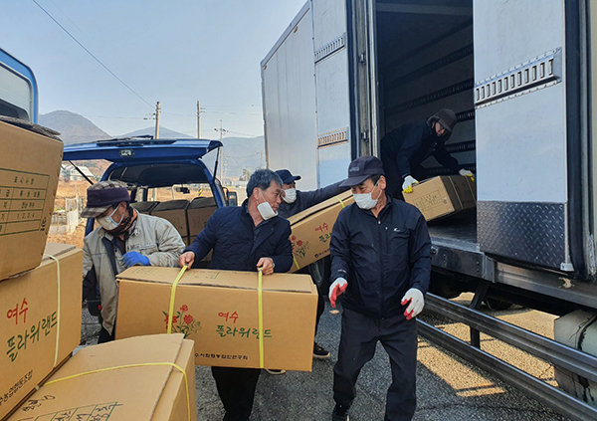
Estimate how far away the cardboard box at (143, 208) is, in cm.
475.0
